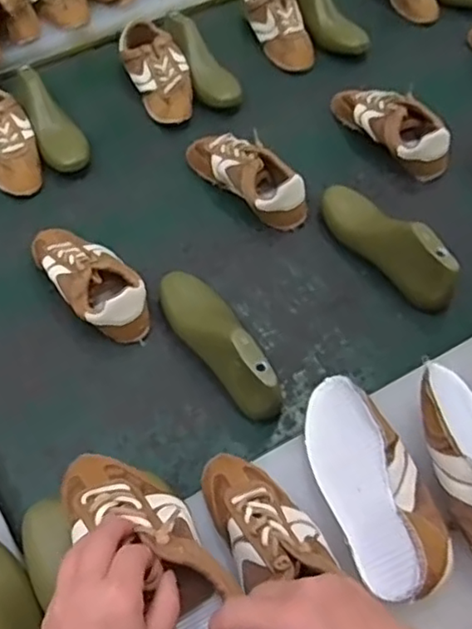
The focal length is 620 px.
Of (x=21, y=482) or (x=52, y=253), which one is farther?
(x=52, y=253)

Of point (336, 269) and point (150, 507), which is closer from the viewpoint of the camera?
point (150, 507)

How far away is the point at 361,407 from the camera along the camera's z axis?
0.63 metres

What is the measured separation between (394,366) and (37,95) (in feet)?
2.23

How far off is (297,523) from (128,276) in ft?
1.26

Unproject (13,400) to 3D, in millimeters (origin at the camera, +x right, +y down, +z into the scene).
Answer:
(-272, 107, 714)

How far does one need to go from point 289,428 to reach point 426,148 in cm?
49.6

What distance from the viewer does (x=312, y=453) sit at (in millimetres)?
626

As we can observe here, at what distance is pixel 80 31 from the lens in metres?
1.14

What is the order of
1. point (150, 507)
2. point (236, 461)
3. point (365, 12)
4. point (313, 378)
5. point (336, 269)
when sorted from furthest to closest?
point (365, 12), point (336, 269), point (313, 378), point (236, 461), point (150, 507)

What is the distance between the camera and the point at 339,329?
82.9 centimetres

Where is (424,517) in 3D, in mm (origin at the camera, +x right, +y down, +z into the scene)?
(166, 185, 564)

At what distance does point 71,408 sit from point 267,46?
0.79m

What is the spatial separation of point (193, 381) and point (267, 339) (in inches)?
4.52

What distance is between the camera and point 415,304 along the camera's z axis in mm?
841

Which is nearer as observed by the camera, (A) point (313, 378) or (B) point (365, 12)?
(A) point (313, 378)

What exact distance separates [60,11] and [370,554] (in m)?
1.04

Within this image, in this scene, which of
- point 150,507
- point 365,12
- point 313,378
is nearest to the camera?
point 150,507

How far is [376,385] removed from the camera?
774 mm

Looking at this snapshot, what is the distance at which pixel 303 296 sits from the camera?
86.0cm

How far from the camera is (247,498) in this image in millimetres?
569

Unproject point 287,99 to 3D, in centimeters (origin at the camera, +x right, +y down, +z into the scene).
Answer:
(8.0, -36.5, 113.8)

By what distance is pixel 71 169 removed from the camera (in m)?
0.92
